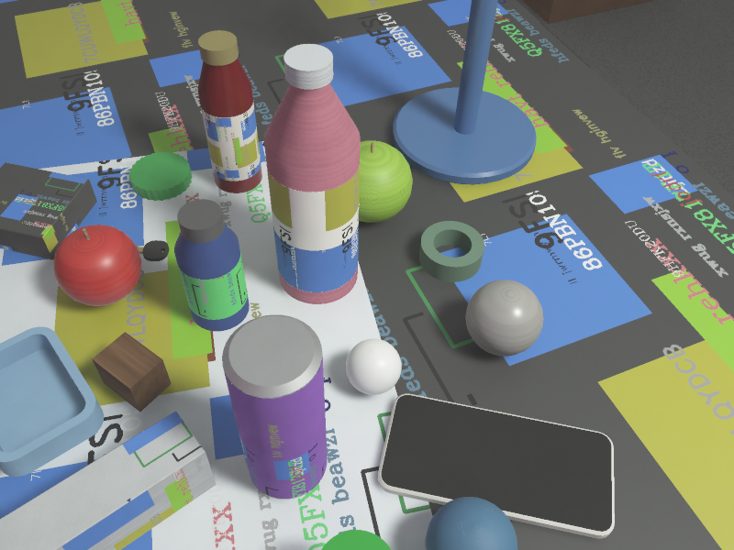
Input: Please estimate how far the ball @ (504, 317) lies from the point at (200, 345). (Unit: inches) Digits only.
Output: 9.0
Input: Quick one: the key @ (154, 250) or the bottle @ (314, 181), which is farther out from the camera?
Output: key
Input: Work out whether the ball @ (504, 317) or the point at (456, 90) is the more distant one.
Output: point at (456, 90)
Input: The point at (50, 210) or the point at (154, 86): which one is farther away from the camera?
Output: point at (154, 86)
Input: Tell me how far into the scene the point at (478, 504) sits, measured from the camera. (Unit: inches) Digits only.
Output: 16.0
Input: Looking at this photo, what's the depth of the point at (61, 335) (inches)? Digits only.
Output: 21.1
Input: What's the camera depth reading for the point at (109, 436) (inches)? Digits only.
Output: 19.0
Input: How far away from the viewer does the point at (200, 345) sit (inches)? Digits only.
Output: 21.0
